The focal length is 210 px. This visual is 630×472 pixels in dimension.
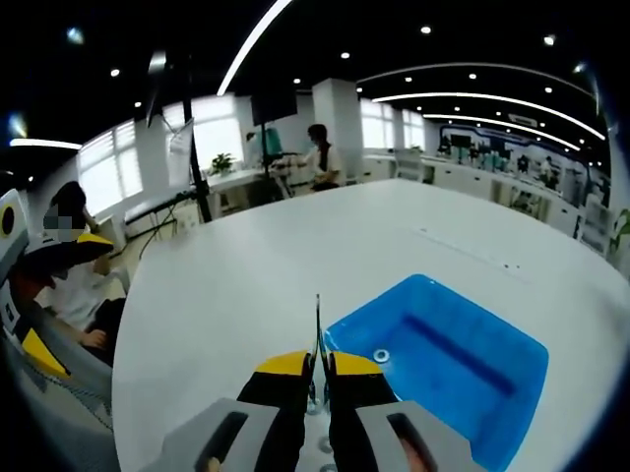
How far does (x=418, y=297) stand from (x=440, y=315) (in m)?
0.029

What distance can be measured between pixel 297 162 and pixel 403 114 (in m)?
4.519

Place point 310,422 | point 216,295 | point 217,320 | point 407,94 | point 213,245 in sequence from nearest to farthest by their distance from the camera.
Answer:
point 310,422 → point 217,320 → point 216,295 → point 213,245 → point 407,94

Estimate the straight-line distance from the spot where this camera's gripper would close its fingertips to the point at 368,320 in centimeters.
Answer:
5.5

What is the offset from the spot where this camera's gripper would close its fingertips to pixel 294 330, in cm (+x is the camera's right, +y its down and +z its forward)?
(-2.8, 2.1, 8.5)

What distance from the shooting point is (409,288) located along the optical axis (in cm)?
18.4

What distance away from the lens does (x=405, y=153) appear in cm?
244.6

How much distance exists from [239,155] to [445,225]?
4277 millimetres

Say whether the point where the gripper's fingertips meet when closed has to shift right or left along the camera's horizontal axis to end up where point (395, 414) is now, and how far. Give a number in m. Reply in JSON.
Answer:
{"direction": "right", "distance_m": 0.020}

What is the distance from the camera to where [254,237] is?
44.3 centimetres

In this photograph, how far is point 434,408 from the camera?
0.111 metres

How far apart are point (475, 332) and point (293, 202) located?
0.638m

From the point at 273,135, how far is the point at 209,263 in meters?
1.552

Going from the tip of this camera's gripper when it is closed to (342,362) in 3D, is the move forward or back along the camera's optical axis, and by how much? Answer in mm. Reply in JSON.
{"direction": "back", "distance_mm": 35}

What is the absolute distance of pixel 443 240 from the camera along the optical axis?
14.15 inches

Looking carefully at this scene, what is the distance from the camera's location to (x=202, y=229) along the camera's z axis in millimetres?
534

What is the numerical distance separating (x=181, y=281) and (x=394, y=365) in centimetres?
34.1

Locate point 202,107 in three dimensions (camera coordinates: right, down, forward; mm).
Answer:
(-2267, -2876, 2901)

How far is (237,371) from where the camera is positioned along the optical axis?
0.542 feet

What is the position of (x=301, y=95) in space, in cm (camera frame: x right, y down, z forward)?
(-35.4, -358.5, 375.3)

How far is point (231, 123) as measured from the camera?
3372 mm

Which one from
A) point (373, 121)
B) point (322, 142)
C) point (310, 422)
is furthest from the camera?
point (373, 121)

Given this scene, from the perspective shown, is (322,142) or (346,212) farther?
(322,142)

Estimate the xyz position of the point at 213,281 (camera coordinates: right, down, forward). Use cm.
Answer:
(-16.6, 4.5, 30.1)

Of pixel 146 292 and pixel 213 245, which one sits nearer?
pixel 146 292

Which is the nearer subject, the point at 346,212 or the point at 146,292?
the point at 146,292

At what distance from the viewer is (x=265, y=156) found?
160.3 cm
